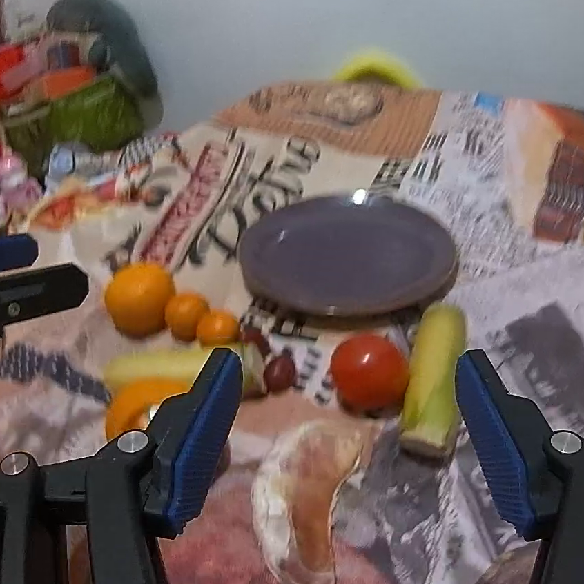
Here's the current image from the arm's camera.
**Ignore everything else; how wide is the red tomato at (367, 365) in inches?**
1.8 inches

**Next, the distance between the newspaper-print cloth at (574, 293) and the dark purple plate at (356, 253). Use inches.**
7.9 inches

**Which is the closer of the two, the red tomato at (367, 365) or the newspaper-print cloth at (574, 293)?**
the red tomato

